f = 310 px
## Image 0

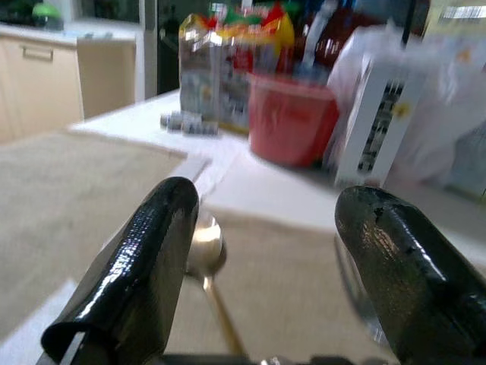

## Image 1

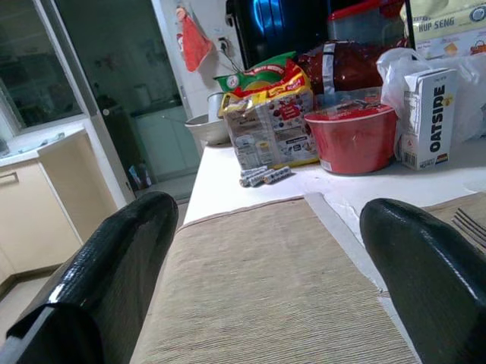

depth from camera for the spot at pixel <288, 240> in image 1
About 316 mm.
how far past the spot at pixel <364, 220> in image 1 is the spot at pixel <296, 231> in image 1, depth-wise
Close to 225 mm.
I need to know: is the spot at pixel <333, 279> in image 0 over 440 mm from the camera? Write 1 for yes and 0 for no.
0
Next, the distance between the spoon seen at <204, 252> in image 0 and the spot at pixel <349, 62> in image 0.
I'd say 205 mm.
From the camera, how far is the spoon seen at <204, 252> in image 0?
That's 180 mm.
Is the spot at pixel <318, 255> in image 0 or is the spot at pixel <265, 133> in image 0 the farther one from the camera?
It would be the spot at pixel <265, 133> in image 0.
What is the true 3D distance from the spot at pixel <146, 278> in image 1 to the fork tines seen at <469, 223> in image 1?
approx 298 mm
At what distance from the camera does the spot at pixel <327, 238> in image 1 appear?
About 303 mm.
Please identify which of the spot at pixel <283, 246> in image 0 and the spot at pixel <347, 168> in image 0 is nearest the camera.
The spot at pixel <283, 246> in image 0 is closest.
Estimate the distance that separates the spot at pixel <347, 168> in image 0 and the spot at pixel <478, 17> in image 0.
Close to 185 mm.
